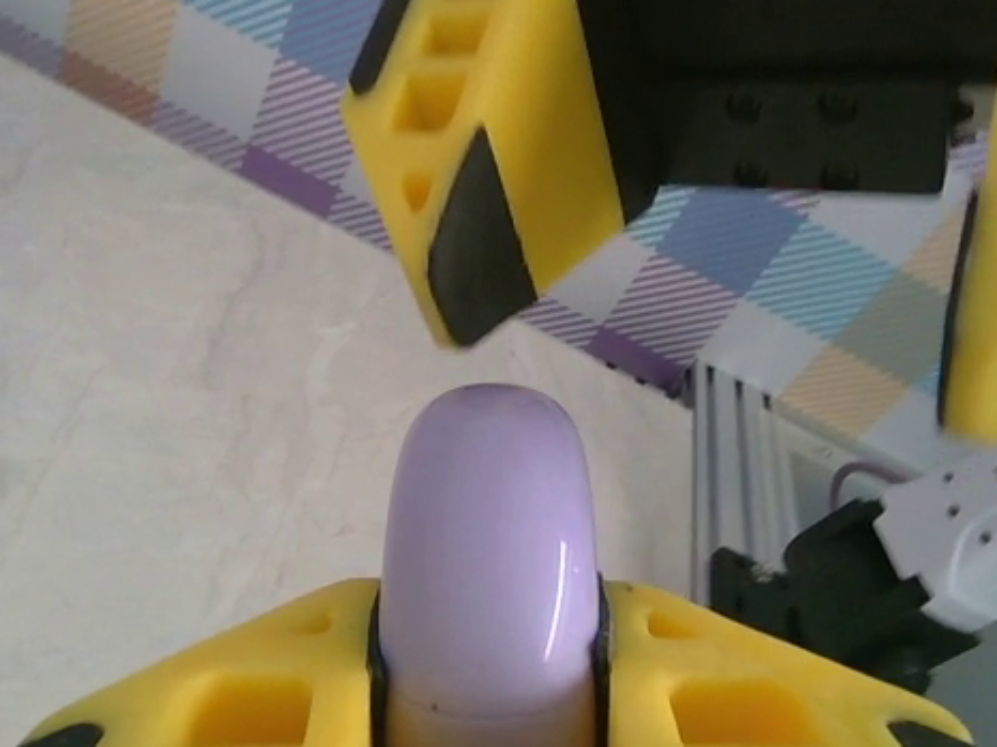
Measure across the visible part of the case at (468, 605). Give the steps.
Physical size ≈ 1.9 cm
Edges: (379, 605), (597, 605)
Size in pixels = 597 - 379 = 218 px
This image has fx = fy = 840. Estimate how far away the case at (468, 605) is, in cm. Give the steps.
Distance = focal length * physical size / size in pixels = 840 * 1.9 / 218 = 7.3 cm
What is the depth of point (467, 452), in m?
0.074
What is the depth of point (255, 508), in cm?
45.6
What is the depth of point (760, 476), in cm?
67.5
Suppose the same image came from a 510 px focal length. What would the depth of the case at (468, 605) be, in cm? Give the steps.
Distance = focal length * physical size / size in pixels = 510 * 1.9 / 218 = 4.4 cm
